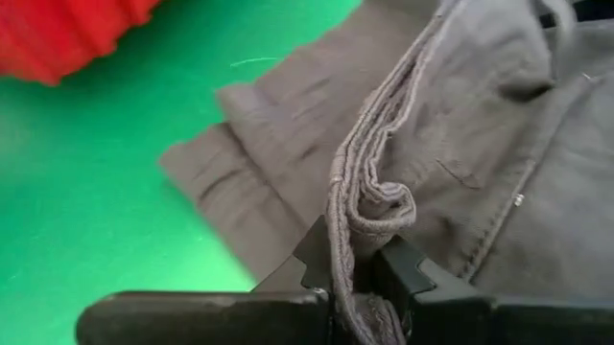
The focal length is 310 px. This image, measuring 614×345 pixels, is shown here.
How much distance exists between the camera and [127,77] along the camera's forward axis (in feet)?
0.677

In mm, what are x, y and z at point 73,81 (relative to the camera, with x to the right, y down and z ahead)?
(-157, -62, 204)

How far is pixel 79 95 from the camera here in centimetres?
19.9

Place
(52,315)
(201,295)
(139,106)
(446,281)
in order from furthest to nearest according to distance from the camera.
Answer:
(139,106)
(52,315)
(446,281)
(201,295)

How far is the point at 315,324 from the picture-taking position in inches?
1.41

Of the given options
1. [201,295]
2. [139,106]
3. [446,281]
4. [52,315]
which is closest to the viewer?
[201,295]

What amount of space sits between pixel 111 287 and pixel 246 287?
6.4 centimetres

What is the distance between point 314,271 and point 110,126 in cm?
18.1

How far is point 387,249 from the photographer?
0.077 metres

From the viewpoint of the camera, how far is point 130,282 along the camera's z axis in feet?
0.482

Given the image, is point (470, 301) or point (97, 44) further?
point (97, 44)

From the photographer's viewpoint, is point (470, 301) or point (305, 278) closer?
point (470, 301)

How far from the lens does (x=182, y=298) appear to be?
0.115 feet

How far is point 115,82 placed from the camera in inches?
8.03

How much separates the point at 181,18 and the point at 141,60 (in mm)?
48

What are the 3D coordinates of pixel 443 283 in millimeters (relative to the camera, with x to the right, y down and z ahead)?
(26, 21, 60)

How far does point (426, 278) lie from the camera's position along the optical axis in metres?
0.062

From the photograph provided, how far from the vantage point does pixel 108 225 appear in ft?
0.524

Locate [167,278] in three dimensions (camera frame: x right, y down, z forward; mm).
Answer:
(-68, 49, 148)

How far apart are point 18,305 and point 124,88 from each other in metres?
0.132

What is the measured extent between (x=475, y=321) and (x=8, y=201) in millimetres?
222

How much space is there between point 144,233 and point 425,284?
0.478 feet
